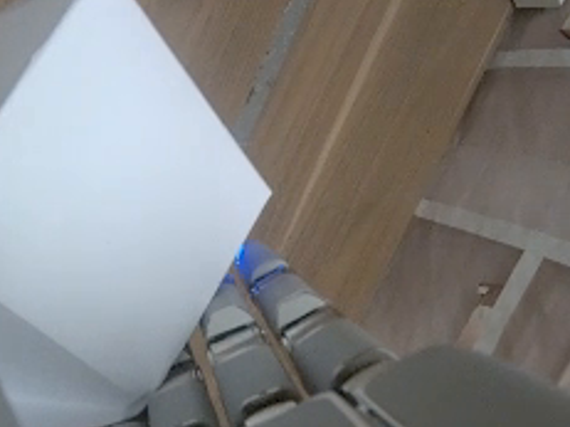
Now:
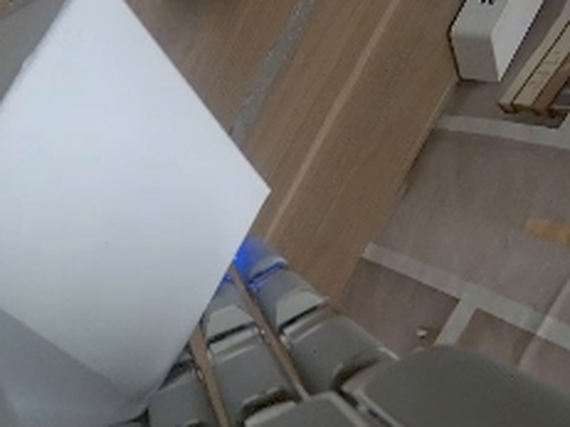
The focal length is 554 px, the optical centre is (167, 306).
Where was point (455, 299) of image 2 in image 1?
[518, 251]
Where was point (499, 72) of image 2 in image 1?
out of view
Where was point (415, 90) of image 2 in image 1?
[462, 27]
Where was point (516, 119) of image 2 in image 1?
out of view
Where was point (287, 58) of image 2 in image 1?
[308, 8]
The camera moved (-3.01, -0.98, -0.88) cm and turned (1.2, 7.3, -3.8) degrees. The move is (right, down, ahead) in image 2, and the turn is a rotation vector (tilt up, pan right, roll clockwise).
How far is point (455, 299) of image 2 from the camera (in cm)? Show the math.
Same point in image 1: (518, 251)
Lens distortion: small
With the camera's turn undone = (518, 251) rotated by (-1.2, -7.3, 3.8) degrees = (428, 286)
Shift in x = 428 - 455 = -27 px
Pixels from centre = 428 - 167 = 261 px
Depth = (focal length × move right - pixels from centre × move ahead) / shift = (554 × (-3.01) - 261 × (-0.88)) / (-27) = (-1667.54 - (-229.68)) / (-27) = -1437.86 / (-27) = 53.3 cm
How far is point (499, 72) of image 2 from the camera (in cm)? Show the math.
Same point in image 1: out of view, so can't triangulate
Depth by eye ≈ 57.3 cm
